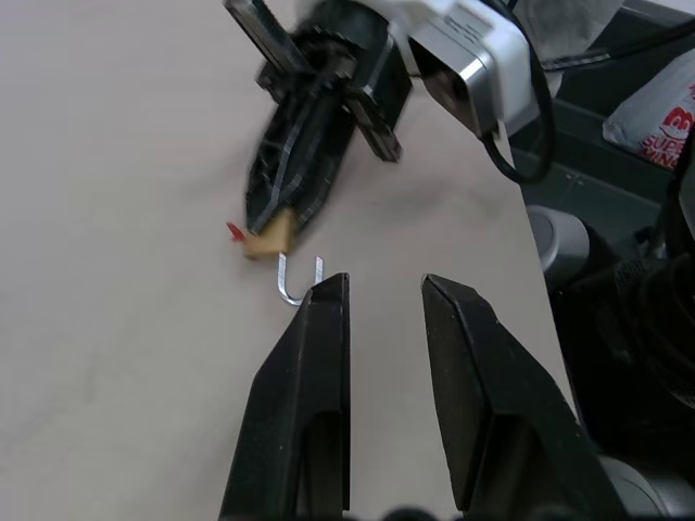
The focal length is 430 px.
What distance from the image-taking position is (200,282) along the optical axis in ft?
0.656

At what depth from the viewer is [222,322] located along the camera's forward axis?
19.0 cm

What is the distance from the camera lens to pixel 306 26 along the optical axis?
18.9 centimetres

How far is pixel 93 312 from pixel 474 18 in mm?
196

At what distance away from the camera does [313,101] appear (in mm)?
189

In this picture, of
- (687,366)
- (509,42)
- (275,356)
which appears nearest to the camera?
(275,356)

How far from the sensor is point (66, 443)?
0.154m

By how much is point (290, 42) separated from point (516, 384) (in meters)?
0.174

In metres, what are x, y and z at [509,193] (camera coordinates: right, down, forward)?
(0.101, -0.043, 0.267)

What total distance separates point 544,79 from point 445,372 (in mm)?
141

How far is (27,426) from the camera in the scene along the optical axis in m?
0.155

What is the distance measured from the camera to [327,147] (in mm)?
198

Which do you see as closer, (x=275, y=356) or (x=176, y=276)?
(x=275, y=356)

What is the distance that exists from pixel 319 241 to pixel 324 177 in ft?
0.115

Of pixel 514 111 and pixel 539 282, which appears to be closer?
pixel 514 111

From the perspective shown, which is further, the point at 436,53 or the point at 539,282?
the point at 539,282

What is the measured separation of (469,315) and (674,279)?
0.271 metres

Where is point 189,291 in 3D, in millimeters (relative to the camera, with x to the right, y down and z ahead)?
(-73, 13, 197)

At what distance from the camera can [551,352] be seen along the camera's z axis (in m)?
0.207

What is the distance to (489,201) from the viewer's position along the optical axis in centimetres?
26.0

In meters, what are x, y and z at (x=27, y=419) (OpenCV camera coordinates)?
(-0.119, 0.059, 0.157)

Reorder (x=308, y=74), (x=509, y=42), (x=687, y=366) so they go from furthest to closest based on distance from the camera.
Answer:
(x=687, y=366), (x=308, y=74), (x=509, y=42)

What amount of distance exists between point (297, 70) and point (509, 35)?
3.51 inches
